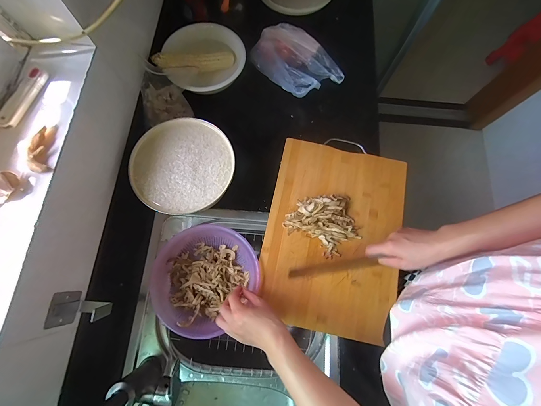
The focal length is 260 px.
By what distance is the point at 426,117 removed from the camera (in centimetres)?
155.5

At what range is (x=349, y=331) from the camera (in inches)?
19.78

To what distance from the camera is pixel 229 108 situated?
649 mm

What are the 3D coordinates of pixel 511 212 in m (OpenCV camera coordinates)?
(0.339, 0.014, 0.368)

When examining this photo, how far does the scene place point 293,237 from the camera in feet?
1.806

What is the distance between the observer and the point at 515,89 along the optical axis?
1323 millimetres

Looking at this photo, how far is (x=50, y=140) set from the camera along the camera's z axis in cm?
36.9

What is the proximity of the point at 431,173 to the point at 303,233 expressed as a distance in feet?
3.401

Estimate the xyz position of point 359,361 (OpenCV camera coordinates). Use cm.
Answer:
(17.3, 30.8, 50.7)

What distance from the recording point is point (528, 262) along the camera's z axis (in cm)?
25.1

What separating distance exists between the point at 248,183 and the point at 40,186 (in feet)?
1.210

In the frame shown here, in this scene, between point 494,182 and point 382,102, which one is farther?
point 382,102

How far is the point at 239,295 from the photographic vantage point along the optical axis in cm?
46.5

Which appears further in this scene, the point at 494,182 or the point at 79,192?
the point at 494,182

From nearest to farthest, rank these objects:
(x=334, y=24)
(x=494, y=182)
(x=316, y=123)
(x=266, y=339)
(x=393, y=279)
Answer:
(x=266, y=339)
(x=393, y=279)
(x=316, y=123)
(x=334, y=24)
(x=494, y=182)

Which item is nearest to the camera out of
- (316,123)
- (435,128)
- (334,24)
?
(316,123)

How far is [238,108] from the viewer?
25.67 inches

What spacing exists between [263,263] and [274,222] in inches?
3.57

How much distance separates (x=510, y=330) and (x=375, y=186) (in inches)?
14.94

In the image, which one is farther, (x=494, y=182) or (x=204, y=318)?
(x=494, y=182)

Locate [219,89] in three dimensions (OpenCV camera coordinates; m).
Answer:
(-0.120, -0.269, 0.621)

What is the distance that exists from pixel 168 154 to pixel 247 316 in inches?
13.28

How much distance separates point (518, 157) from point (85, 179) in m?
1.556
